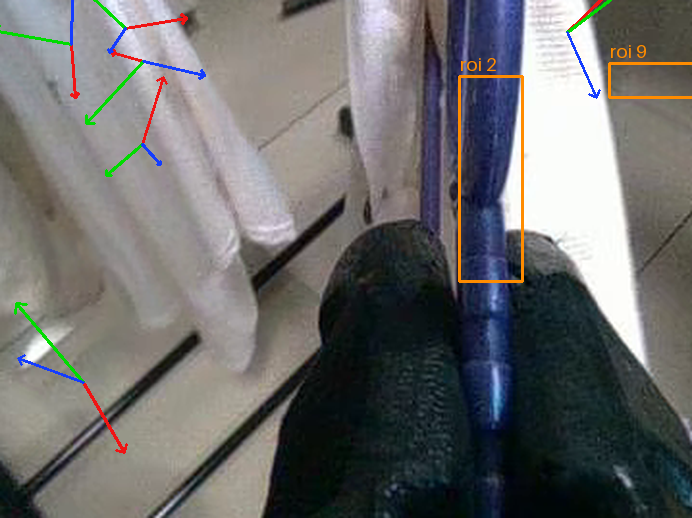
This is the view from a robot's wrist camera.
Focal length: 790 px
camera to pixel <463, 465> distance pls I'd estimate 6.1 cm.
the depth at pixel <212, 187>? Around 47.3 cm.
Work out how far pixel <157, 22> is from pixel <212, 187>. Roughly 11.4 cm in a straight line.
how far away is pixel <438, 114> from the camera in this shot Depth: 17.4 cm.
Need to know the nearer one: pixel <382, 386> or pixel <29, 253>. Pixel <382, 386> is closer to the camera.
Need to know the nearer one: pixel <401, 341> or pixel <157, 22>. Pixel <401, 341>, by the look of it.
